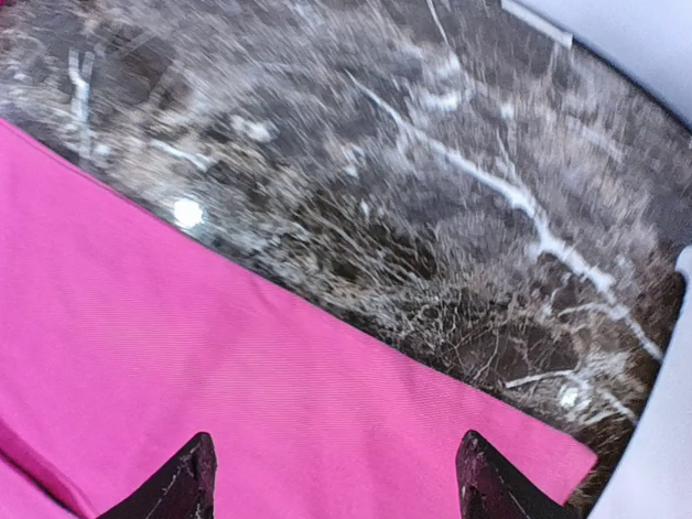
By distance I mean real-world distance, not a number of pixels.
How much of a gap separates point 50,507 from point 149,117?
11.28 inches

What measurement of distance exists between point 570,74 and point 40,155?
373mm

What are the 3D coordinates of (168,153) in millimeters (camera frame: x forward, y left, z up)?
(200, 105, 63)

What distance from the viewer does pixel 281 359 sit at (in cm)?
18.5

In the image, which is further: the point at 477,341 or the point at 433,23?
the point at 433,23

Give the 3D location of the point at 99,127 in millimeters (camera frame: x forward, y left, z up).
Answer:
(205, 164, 89)

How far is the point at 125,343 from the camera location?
187 mm

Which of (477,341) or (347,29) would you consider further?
(347,29)

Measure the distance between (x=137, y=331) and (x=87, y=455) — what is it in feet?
0.32

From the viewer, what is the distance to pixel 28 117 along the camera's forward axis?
0.21 metres

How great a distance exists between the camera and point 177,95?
204 mm

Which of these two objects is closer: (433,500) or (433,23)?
(433,500)

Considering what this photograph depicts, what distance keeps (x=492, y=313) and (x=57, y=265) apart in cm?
26.3

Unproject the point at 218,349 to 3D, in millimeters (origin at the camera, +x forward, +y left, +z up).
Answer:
(186, 66, -47)

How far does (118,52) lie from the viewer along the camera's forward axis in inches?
8.33

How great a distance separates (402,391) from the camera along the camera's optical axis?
7.15 inches

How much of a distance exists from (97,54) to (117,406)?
25.0 cm

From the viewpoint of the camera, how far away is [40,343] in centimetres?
18.8

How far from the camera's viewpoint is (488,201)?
19.1cm

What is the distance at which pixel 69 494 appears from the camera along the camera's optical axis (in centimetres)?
17.4

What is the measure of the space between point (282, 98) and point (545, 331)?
0.20 meters
